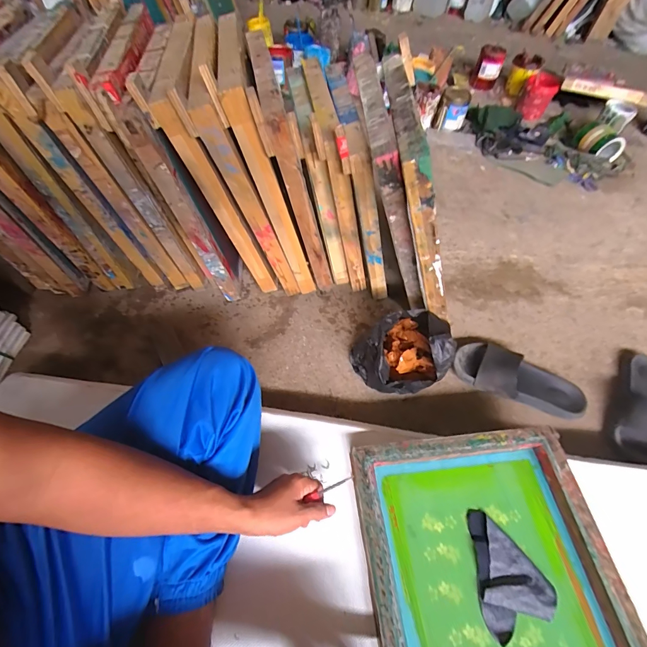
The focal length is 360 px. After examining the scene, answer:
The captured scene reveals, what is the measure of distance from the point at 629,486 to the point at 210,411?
713 mm

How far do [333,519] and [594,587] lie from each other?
390mm

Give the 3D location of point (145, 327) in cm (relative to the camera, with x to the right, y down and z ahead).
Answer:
(-41.0, 0.9, 82.4)

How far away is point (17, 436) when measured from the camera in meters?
0.326

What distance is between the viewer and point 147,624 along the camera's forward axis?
0.443 m

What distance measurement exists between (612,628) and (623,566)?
0.344ft

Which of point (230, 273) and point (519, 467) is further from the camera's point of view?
point (230, 273)

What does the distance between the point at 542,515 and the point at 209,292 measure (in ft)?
2.651

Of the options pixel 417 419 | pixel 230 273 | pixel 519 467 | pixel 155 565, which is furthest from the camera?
pixel 230 273

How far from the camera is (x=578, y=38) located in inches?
70.67

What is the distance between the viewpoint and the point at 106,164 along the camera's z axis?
1.994 feet

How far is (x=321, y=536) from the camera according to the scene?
557 mm

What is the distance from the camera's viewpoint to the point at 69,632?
1.279 feet

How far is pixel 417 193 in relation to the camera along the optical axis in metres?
0.532

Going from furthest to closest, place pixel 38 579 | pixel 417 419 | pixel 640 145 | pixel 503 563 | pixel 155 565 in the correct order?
1. pixel 640 145
2. pixel 417 419
3. pixel 503 563
4. pixel 155 565
5. pixel 38 579

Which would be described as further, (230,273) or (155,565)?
(230,273)

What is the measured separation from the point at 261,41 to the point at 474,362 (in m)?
0.776

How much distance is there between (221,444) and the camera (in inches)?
19.91

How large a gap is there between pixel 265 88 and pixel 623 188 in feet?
4.196

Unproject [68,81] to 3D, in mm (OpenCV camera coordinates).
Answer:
(-365, -346, 511)

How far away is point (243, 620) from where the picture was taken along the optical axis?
0.504m

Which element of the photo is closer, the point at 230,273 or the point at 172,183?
the point at 172,183

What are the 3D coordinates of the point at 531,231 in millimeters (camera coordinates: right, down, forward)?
(618, -272, 1061)
